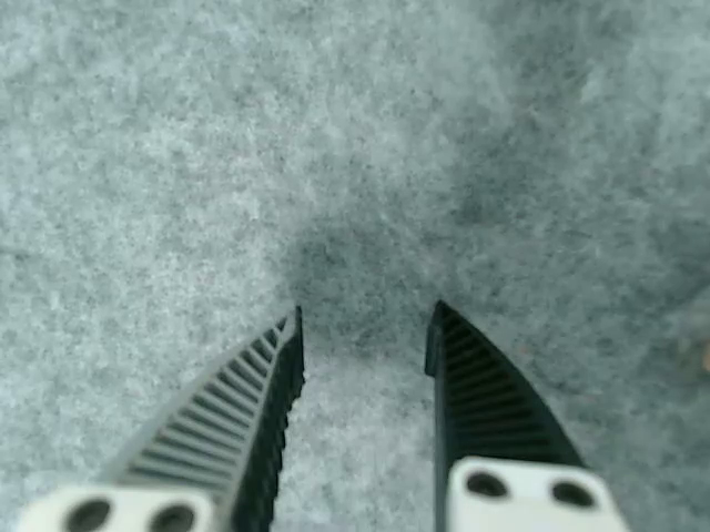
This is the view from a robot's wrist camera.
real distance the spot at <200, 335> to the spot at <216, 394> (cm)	3.8
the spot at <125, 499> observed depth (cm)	6.8
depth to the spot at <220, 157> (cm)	11.9
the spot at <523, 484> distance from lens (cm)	7.1
